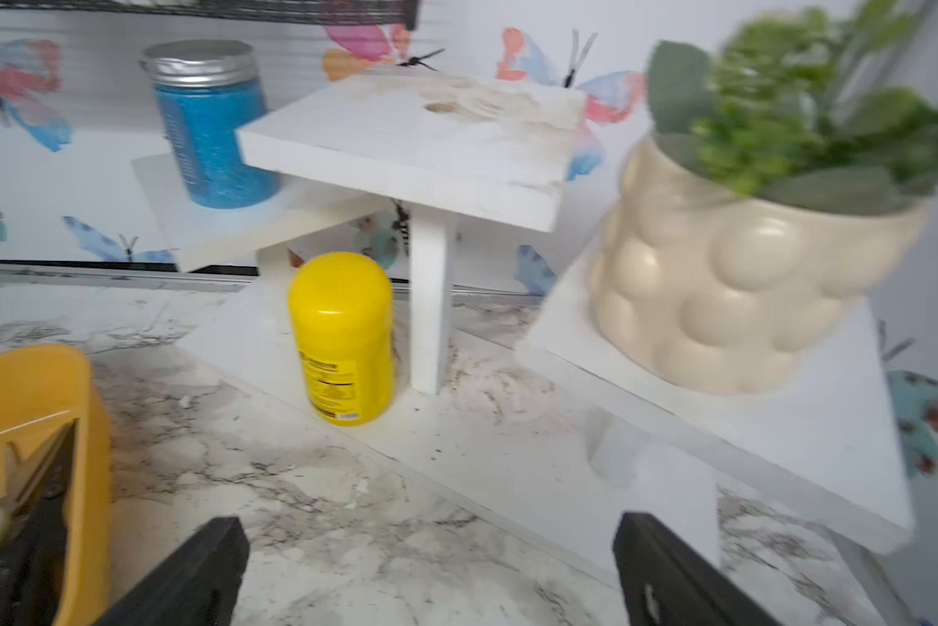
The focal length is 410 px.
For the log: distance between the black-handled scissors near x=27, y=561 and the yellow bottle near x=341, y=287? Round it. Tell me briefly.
The distance is about 24 cm.
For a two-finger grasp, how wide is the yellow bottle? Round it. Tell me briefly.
Probably around 6 cm.
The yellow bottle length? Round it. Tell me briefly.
Around 12 cm, longest side.
